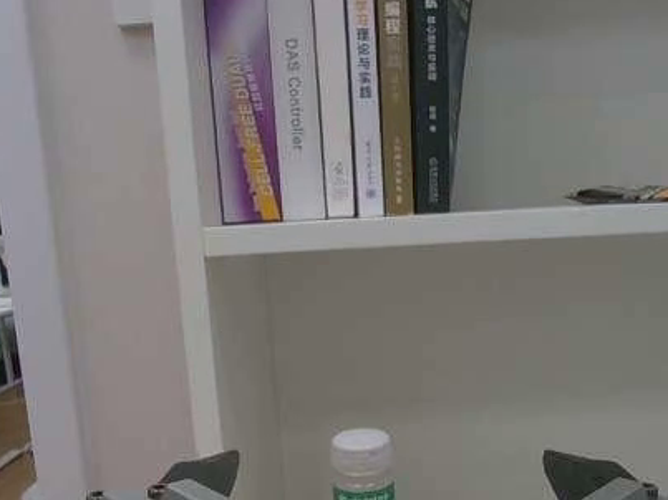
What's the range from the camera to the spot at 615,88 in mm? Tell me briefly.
It's 628 millimeters away.

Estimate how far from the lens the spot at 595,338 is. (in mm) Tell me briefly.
About 643 millimeters.

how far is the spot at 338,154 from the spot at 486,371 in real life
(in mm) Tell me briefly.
That's roughly 308 millimeters.

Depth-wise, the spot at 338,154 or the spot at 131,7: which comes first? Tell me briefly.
The closer one is the spot at 338,154.

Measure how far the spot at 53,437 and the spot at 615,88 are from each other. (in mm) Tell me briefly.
Just about 665 millimeters.

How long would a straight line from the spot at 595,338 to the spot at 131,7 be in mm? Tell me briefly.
Roughly 554 millimeters.

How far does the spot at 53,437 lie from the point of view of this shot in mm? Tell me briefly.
Maybe 679 millimeters.

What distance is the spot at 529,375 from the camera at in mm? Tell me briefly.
Roughly 649 millimeters from the viewpoint.

